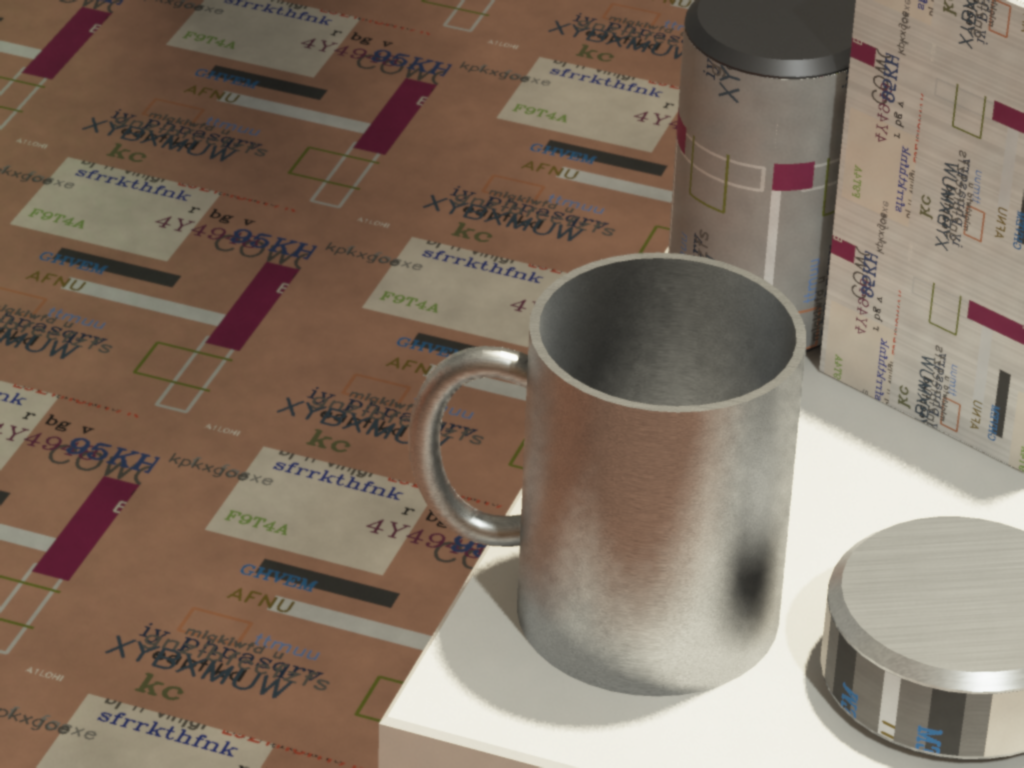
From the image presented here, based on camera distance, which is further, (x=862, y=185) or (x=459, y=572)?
(x=459, y=572)

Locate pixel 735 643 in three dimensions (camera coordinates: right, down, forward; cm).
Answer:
(7.0, 8.1, 119.1)

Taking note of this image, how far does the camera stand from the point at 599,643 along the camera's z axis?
1.185 m

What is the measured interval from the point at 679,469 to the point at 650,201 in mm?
1791

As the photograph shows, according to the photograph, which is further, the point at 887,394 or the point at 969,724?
the point at 887,394

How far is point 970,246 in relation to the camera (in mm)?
1263

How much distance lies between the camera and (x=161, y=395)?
269.9cm

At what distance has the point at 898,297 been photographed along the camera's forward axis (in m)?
1.295

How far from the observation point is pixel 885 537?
120.4 centimetres

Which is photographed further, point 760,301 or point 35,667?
point 35,667

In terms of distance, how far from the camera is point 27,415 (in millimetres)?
2674

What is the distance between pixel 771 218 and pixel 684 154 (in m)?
0.038

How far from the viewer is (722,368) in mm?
1211

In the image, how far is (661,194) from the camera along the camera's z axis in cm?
293.2

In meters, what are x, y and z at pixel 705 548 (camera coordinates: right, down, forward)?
(0.059, 0.050, 1.161)

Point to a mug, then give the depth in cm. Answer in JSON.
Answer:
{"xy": [642, 484], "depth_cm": 114.5}

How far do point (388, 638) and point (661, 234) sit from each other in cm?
52.2

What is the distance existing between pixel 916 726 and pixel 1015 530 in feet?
0.269
